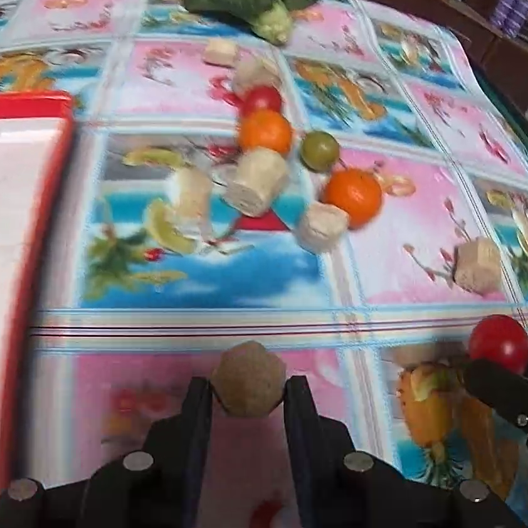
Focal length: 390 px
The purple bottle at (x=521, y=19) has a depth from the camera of 84.2 centimetres.
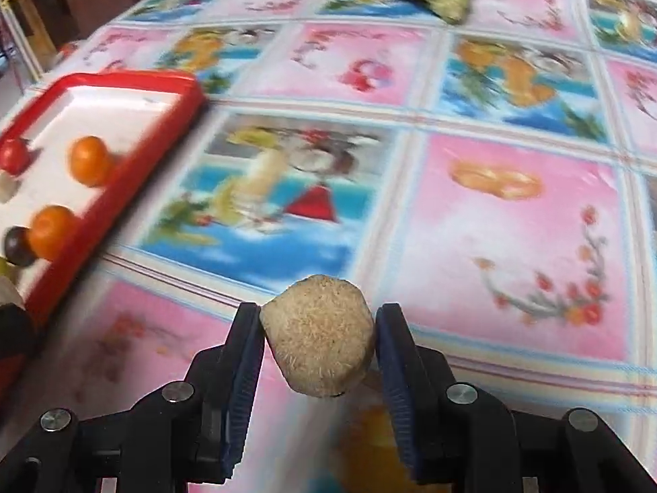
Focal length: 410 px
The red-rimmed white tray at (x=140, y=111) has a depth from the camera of 31.8 centimetres.
